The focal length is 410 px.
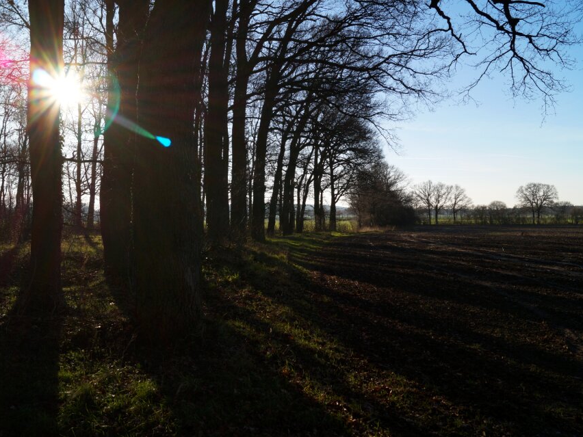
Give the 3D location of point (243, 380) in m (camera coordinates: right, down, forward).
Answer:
(-0.53, 1.80, 4.60)

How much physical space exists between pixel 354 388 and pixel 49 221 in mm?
5172

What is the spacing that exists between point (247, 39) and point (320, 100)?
121 inches

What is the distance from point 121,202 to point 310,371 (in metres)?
6.09

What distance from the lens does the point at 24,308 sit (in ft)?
19.7

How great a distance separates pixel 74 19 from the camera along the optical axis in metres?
11.6

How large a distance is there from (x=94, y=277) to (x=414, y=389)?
698 cm

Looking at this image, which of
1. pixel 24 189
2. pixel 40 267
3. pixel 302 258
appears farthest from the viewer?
pixel 24 189

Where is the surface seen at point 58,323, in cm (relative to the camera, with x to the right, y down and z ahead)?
(-324, 147, 584)

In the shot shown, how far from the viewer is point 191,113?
18.0 ft

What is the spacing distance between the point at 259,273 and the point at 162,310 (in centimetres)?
600

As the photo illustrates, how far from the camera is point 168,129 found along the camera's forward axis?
5.18 meters

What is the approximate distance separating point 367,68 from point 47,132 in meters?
7.72

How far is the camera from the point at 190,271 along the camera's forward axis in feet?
17.3

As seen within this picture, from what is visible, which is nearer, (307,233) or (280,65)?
(280,65)

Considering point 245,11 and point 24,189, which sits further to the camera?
point 24,189

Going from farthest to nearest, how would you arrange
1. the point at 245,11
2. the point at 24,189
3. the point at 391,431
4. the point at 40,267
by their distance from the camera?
the point at 24,189, the point at 245,11, the point at 40,267, the point at 391,431

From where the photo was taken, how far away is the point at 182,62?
534 centimetres

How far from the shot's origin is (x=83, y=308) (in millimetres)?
6426

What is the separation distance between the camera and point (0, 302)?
6763 millimetres

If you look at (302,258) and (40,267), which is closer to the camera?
(40,267)

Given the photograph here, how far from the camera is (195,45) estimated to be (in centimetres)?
548

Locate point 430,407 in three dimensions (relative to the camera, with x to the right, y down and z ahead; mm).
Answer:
(1459, 1984, 4268)
